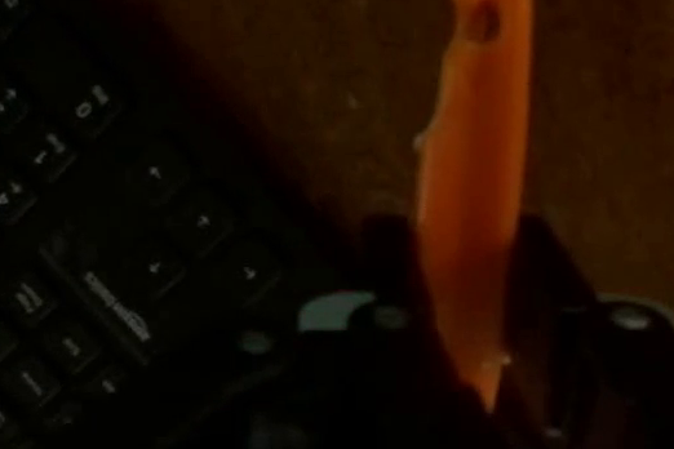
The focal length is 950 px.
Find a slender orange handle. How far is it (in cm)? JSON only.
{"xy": [470, 186], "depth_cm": 15.8}
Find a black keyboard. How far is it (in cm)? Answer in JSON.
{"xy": [45, 225], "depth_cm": 28.1}
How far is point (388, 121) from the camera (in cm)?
26.5
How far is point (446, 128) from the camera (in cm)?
15.8
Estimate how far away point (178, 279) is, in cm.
27.5
